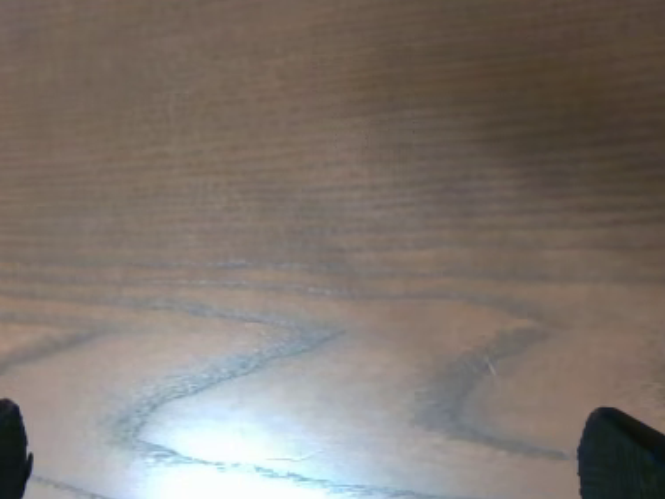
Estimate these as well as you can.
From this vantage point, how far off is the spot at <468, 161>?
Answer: approx. 23.5 cm
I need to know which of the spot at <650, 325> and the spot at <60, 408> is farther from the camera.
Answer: the spot at <60, 408>
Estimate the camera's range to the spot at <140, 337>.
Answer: approx. 25.5 cm
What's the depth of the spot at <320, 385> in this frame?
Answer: approx. 23.9 cm
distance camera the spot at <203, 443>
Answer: approx. 24.6 cm
